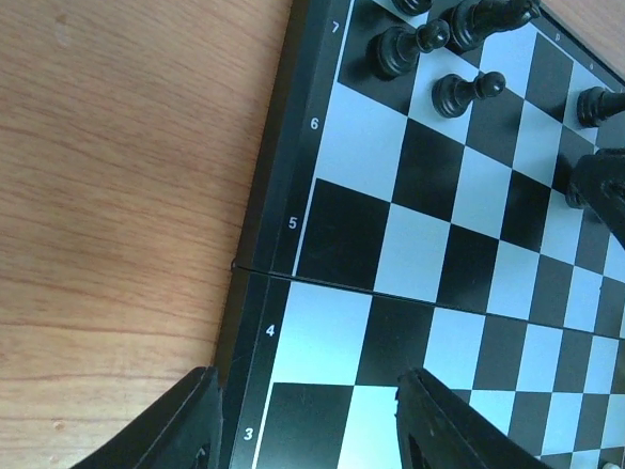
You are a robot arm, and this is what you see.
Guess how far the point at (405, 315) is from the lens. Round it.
0.15m.
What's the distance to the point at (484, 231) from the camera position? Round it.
0.17m.
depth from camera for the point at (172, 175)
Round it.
0.12m.
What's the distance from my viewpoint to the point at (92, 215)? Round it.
0.11m.
